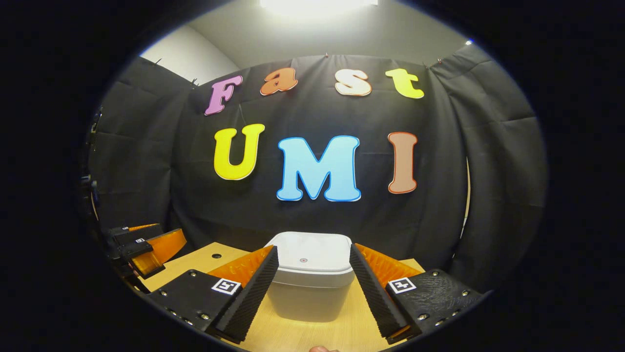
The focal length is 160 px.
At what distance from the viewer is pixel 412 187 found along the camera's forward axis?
0.598 meters

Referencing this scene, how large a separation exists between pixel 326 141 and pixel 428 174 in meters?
0.497

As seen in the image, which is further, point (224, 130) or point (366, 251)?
point (224, 130)

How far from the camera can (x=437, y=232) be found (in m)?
0.523

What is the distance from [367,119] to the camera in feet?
1.977

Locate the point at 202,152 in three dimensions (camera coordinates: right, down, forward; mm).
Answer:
(-645, -184, 715)

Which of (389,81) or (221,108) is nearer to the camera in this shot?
(389,81)

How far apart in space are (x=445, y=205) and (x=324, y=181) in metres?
0.572

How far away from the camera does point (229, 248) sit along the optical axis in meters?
0.739

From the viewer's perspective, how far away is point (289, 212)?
663 millimetres

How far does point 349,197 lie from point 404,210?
281 millimetres

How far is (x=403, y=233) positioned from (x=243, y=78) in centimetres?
134.4

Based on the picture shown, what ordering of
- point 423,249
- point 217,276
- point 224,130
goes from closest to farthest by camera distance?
point 217,276, point 423,249, point 224,130

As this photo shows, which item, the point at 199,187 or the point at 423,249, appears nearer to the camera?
the point at 423,249

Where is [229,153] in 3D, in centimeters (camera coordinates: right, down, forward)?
(-42.6, -15.8, 69.0)

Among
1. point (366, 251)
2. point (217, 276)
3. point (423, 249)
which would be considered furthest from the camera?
point (423, 249)

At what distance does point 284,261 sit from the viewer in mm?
254

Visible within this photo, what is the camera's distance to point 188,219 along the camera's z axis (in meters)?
0.747

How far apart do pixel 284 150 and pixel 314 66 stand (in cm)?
60.7

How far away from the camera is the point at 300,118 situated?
2.119ft

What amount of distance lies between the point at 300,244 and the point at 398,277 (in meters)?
0.297

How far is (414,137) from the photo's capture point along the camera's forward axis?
1.868 ft

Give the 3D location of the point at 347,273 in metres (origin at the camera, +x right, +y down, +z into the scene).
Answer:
(0.057, 0.179, 0.221)
